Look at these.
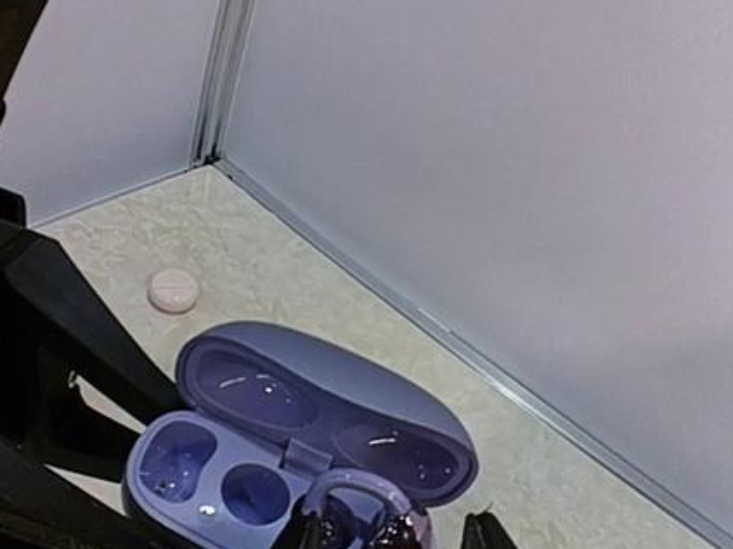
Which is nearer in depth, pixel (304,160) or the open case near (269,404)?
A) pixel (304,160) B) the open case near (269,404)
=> B
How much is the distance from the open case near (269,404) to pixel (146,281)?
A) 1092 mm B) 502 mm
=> B
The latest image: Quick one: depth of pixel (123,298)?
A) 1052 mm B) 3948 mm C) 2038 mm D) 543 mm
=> D
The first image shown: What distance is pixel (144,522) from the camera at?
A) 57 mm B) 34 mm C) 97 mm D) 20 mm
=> C
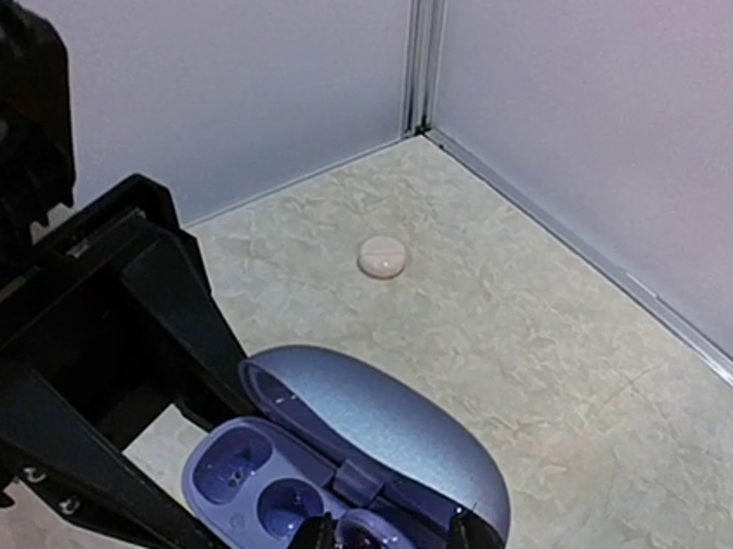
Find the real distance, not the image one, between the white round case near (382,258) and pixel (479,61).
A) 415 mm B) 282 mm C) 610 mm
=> B
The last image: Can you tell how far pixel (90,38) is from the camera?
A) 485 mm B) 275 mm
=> A
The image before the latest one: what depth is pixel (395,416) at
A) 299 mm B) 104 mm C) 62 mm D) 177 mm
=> B
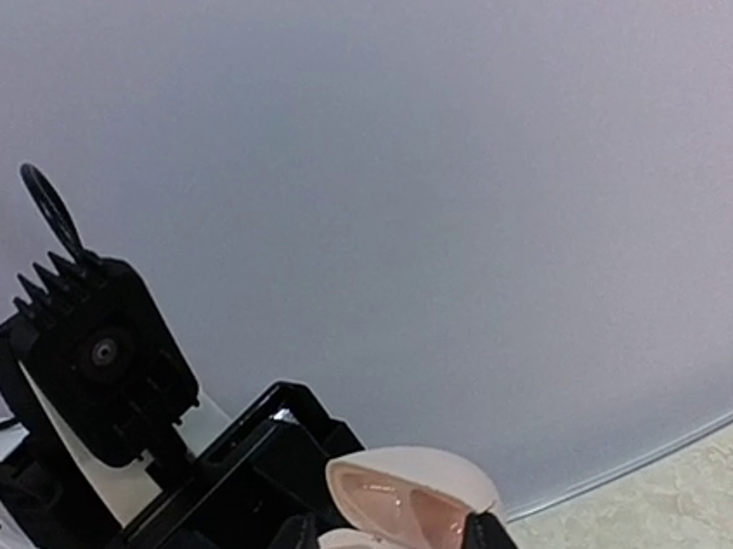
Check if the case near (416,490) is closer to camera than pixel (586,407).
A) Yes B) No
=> A
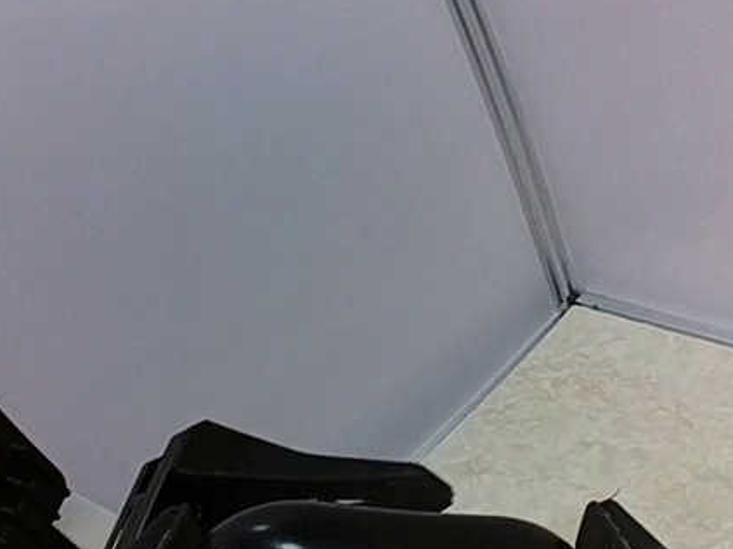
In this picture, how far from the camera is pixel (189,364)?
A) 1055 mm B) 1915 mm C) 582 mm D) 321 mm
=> C
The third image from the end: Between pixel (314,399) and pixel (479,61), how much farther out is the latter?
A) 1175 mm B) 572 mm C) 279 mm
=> B
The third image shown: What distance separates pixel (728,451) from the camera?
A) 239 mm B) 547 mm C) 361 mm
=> B
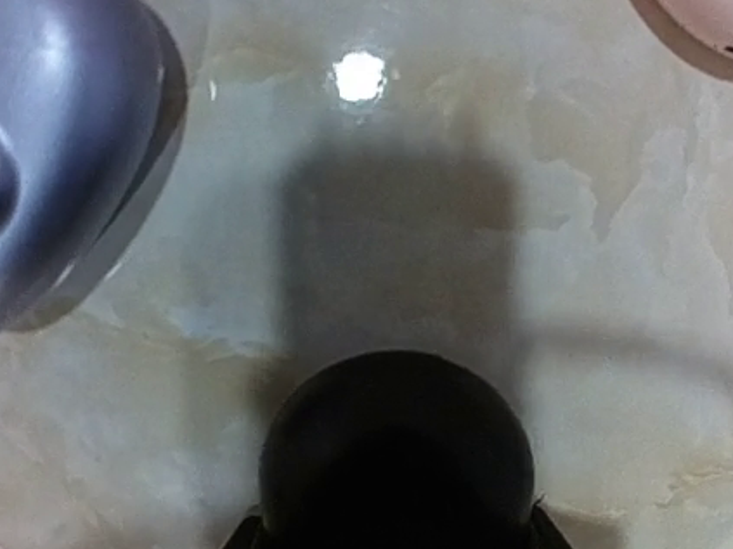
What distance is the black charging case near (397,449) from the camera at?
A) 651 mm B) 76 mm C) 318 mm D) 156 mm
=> B
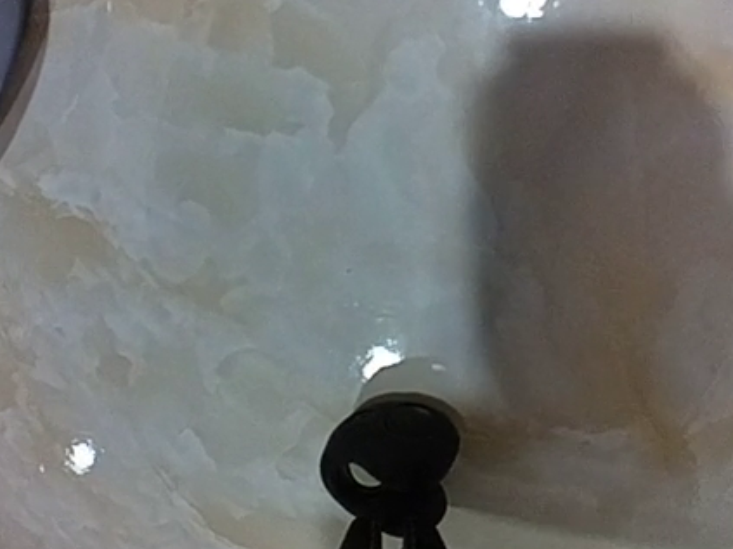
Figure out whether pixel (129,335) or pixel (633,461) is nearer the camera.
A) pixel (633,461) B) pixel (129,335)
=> A
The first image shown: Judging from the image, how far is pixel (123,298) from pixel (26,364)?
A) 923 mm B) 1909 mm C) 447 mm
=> C
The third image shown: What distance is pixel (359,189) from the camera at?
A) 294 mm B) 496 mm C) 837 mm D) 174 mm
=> B
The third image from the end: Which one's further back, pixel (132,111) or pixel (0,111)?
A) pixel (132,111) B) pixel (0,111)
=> A
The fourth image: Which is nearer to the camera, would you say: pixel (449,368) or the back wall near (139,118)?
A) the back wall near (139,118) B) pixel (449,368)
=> A
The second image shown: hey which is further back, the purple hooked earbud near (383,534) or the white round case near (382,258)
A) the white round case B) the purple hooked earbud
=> A
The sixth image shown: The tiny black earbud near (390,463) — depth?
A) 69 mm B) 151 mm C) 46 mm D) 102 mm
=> D
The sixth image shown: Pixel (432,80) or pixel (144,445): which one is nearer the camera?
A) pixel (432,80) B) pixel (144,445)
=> A
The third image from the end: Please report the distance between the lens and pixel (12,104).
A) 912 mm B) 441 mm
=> B
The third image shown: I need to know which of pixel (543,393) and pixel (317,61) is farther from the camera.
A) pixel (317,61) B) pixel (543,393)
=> B
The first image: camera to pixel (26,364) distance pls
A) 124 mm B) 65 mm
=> A
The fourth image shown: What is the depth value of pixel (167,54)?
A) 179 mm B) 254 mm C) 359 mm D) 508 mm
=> D
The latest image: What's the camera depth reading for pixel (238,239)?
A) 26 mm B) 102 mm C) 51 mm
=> B
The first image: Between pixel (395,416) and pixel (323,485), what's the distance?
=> 19 mm
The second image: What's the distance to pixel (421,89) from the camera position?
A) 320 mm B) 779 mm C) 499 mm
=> B
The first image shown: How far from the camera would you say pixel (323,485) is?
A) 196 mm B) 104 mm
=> B
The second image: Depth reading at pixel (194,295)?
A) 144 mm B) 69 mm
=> A
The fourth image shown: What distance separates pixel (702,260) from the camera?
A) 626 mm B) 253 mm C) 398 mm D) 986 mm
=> A
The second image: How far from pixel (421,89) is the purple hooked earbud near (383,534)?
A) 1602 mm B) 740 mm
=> B
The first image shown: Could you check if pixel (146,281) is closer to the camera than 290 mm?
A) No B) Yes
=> A
